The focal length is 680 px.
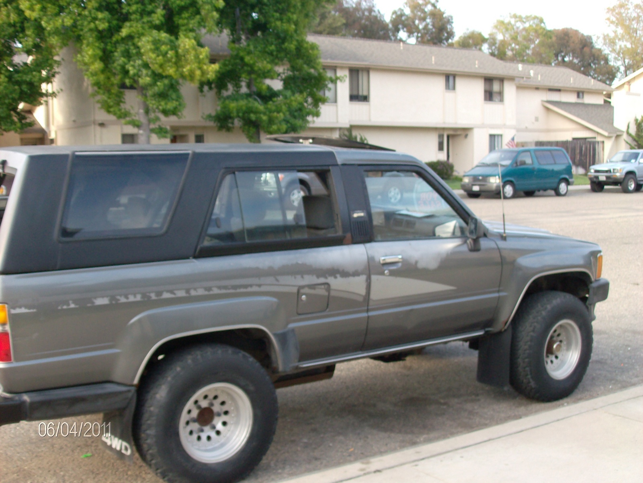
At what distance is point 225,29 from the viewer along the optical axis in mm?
27109

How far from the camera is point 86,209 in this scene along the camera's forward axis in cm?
360

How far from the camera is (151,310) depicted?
3.62 metres

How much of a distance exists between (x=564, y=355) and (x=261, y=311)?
9.24ft

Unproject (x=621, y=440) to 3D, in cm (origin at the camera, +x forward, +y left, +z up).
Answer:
(433, -192, -127)

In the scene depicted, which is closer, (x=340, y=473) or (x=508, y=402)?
(x=340, y=473)

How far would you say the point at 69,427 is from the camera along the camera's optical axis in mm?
4738

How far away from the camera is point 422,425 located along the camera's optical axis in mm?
5020

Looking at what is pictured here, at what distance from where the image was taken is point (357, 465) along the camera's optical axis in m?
4.09

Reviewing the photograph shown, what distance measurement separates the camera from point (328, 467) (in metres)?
4.29

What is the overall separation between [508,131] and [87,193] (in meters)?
38.6

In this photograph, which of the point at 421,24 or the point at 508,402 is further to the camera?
the point at 421,24

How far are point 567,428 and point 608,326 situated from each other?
132 inches

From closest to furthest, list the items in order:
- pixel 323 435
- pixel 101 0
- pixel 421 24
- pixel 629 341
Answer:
pixel 323 435
pixel 629 341
pixel 101 0
pixel 421 24

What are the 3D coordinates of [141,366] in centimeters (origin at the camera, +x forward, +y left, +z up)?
(360, 96, -67)

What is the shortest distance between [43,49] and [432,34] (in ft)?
181

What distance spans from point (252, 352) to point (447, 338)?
146cm

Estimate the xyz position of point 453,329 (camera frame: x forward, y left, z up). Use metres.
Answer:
(4.87, -0.95, -0.63)

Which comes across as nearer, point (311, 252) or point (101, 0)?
point (311, 252)

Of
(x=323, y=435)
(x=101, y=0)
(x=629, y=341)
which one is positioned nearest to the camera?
(x=323, y=435)

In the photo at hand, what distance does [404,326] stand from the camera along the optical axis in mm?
4598

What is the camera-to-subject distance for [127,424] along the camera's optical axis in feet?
11.8

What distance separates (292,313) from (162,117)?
25307 mm
